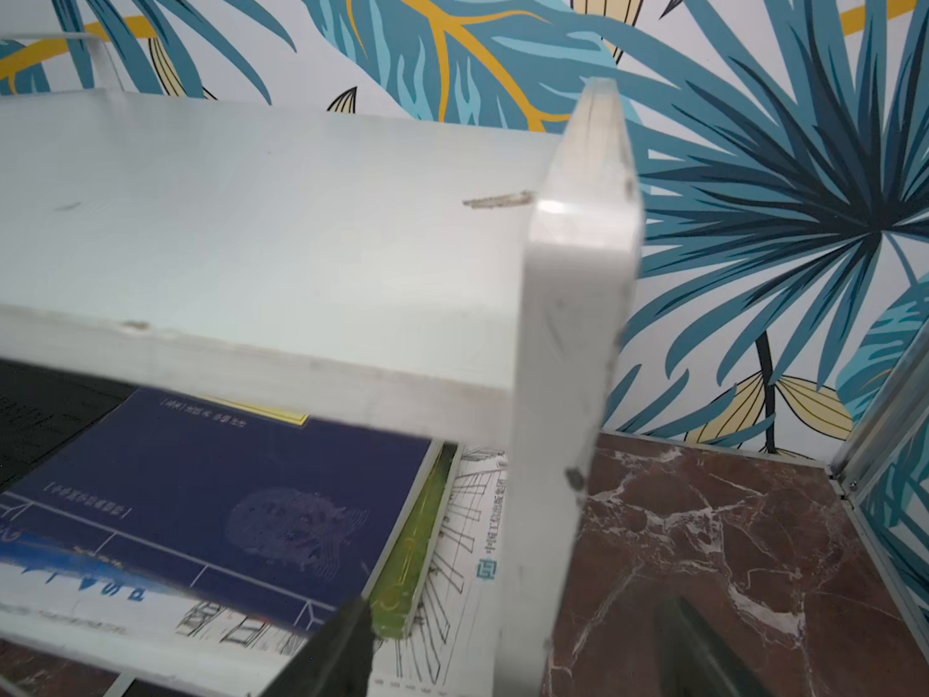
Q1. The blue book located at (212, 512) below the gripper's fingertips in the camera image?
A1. no

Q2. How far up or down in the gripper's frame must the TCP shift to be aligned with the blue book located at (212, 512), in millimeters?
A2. 58 mm down

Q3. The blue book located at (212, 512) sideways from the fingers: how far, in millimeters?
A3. 144 mm to the left

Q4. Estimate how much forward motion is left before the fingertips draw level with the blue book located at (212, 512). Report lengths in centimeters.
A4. 9 cm

